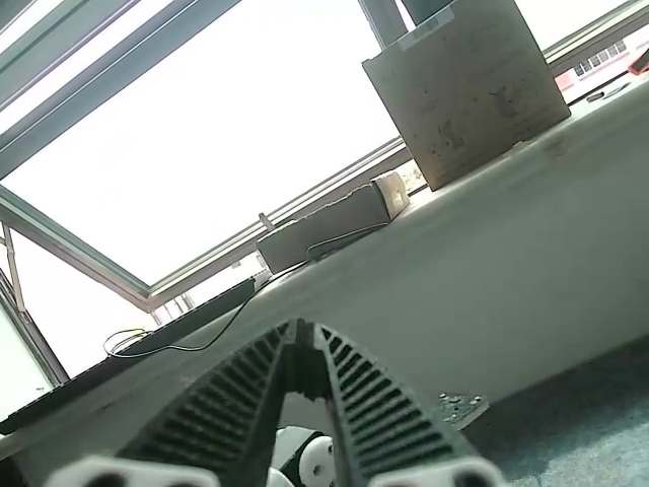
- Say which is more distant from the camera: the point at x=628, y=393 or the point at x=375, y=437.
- the point at x=628, y=393
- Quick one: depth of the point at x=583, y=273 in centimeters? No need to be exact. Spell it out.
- fifty-two centimetres
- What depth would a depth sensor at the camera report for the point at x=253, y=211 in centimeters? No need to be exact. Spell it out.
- seventy-eight centimetres
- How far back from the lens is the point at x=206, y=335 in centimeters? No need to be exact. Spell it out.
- fifty-two centimetres
